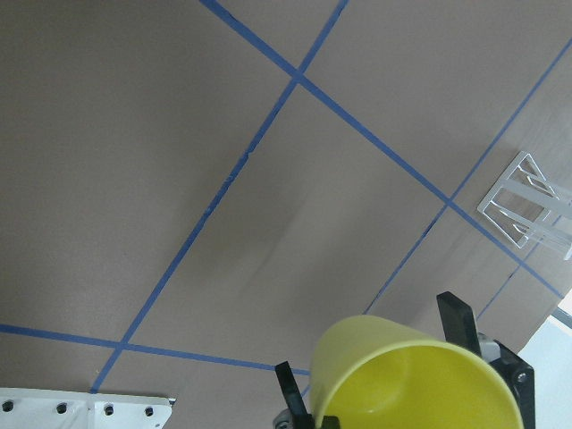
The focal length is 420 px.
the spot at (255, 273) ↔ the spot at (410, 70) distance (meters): 0.34
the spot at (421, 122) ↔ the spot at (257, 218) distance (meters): 0.27
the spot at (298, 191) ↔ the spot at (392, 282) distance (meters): 0.31
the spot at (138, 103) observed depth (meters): 0.40
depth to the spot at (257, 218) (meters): 0.53
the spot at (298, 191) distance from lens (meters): 0.55
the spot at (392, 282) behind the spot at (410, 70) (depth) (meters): 0.21
